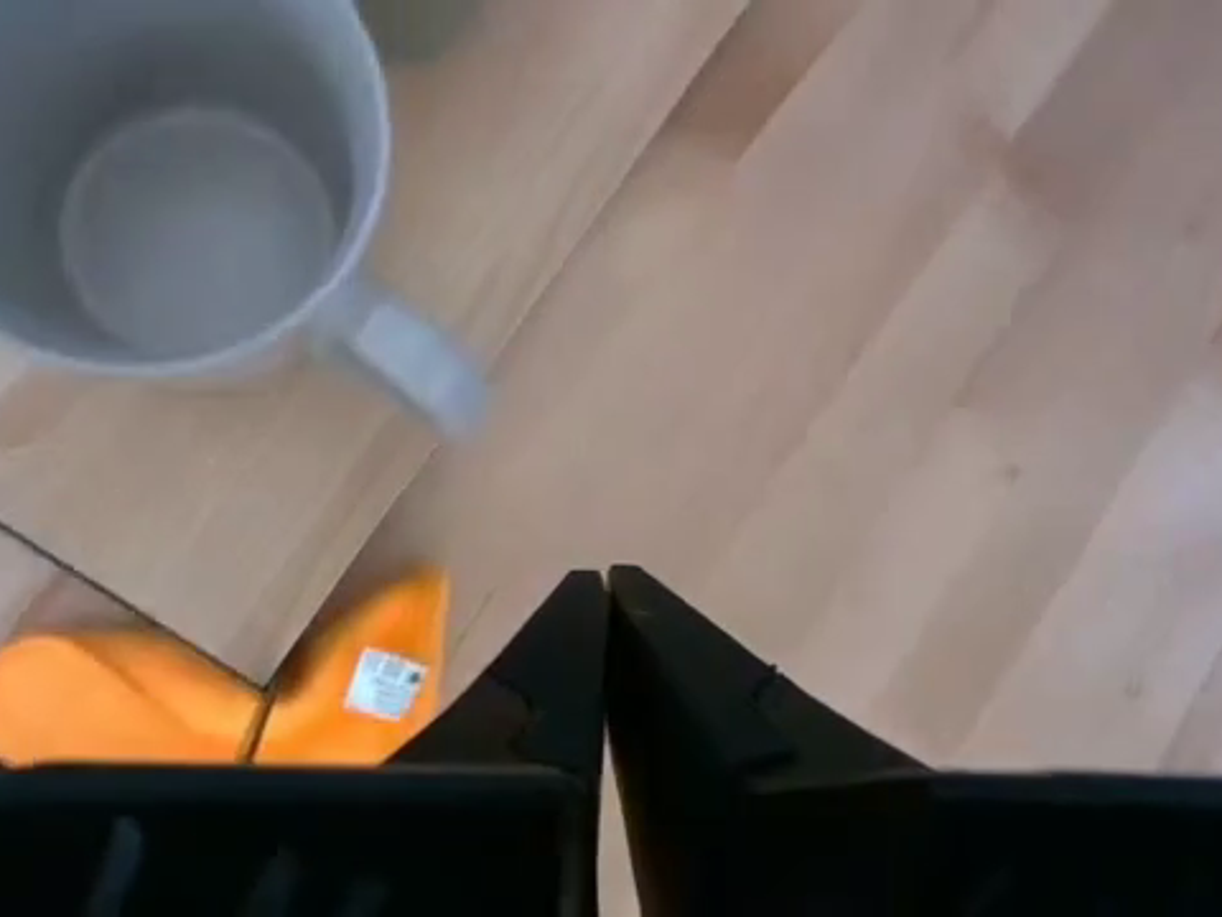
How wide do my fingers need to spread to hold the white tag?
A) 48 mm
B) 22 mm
B
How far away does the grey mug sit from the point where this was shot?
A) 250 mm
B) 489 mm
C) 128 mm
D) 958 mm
A
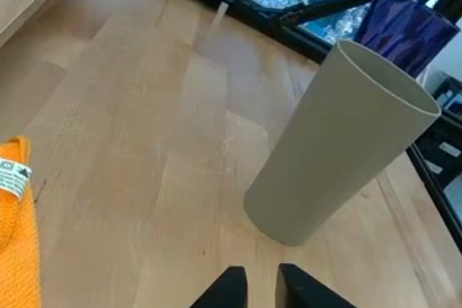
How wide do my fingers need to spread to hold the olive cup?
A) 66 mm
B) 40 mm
A
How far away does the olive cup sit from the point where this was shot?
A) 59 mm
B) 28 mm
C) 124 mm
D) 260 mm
D
